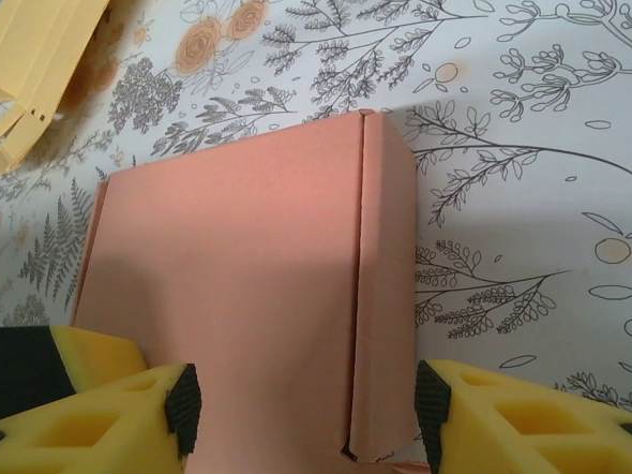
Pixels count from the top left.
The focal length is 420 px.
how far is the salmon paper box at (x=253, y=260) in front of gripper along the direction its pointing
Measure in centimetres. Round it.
I'd say 5 cm.
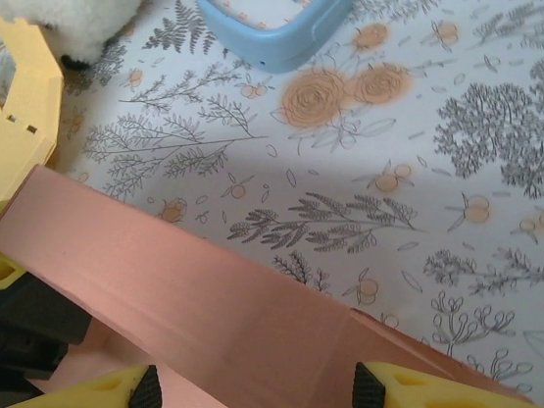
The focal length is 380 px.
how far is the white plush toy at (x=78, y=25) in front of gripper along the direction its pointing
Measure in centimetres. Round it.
I'd say 26 cm.
